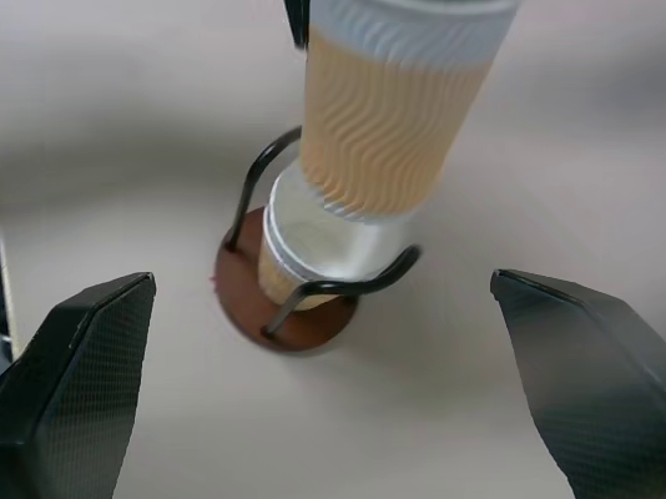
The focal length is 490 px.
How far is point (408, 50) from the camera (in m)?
0.143
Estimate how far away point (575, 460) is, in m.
0.074
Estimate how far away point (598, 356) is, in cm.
7.0
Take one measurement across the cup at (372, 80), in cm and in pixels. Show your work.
True size: about 5.8 cm
Edge pixels: (306, 76), (479, 87)
Apparent size = sqrt((479 - 306)^2 + (87 - 76)^2) = 173 px
